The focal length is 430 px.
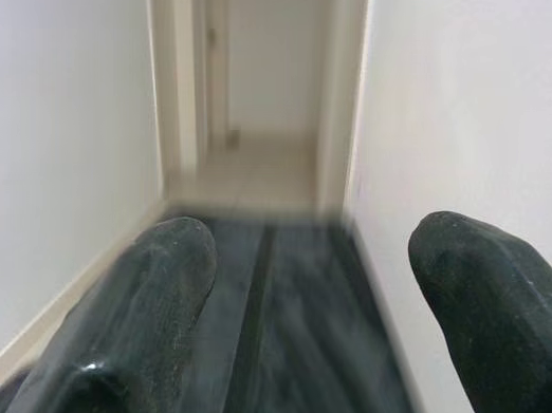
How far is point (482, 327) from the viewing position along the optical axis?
0.228ft

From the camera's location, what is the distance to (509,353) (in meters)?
0.063

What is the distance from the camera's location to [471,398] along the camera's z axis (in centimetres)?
7.6

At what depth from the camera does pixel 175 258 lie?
7.5 cm

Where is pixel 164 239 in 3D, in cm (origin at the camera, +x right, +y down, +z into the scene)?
(-2.0, 0.6, 7.8)

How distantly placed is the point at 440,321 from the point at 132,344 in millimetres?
62

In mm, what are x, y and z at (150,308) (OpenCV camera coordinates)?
(-19, 15, 64)

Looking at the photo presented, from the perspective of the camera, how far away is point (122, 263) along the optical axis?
72 mm

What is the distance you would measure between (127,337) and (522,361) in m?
0.056

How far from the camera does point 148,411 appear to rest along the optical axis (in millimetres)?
61

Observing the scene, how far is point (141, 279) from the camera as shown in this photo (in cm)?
6.7

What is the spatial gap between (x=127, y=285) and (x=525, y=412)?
0.062 metres

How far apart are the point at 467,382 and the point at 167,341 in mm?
53

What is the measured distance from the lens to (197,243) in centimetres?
8.4

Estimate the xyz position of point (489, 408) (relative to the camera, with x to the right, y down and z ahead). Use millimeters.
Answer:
(35, 33, 70)

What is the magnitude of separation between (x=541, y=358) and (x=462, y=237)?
0.091 ft

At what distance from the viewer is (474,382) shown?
73 millimetres
